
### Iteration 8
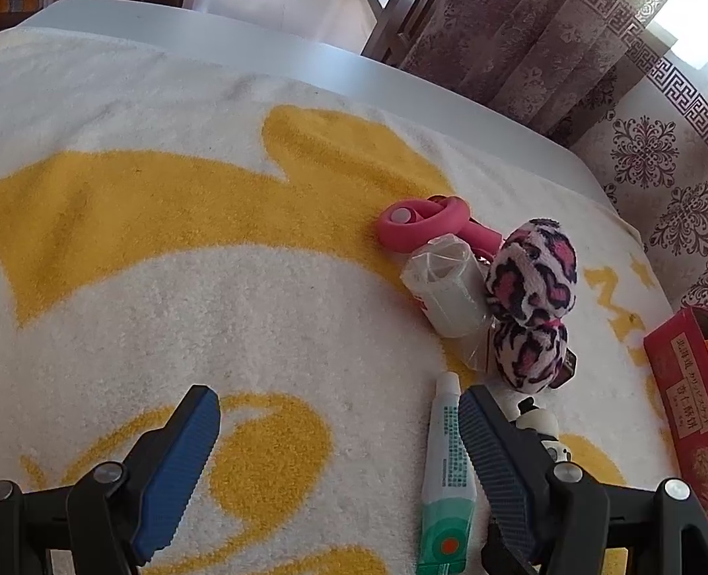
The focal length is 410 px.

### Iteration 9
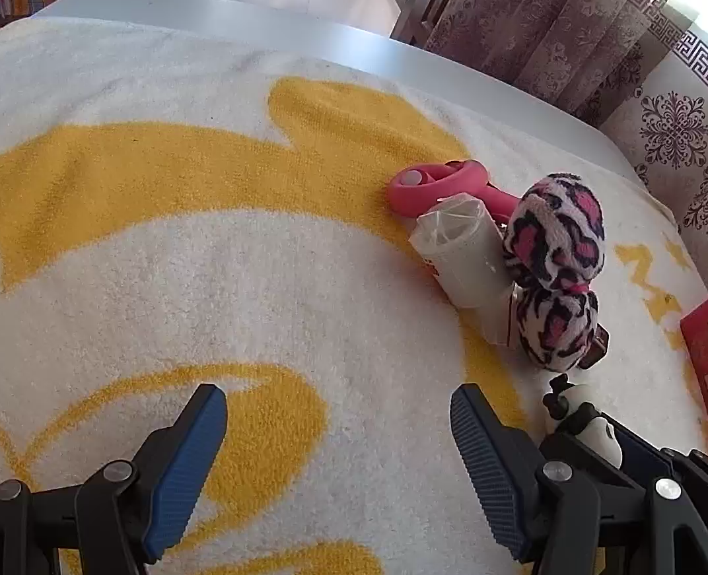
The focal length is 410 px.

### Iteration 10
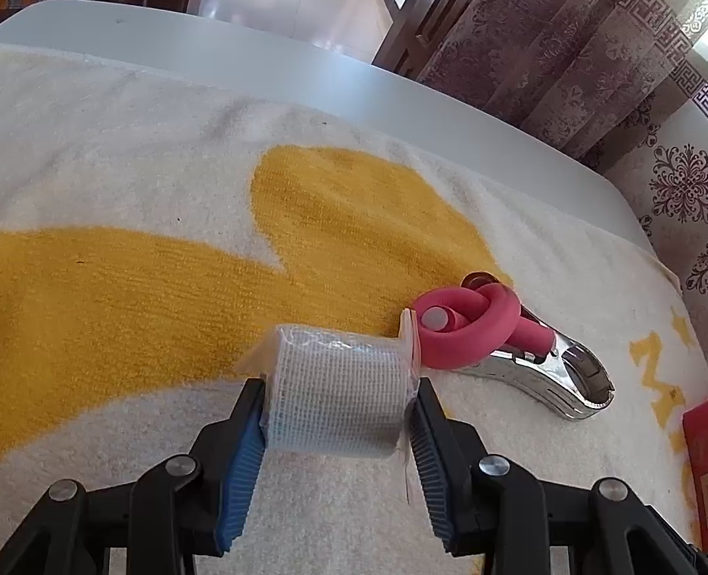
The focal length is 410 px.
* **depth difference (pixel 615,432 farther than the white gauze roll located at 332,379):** 0.10 metres.
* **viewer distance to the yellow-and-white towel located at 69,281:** 0.13 metres.
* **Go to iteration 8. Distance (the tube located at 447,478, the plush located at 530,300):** 0.09 metres.
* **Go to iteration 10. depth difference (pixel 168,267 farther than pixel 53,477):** 0.06 metres.
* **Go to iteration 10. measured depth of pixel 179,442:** 0.12 metres.
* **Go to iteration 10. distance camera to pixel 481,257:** 0.24 metres.
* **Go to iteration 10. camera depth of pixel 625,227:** 0.41 metres.
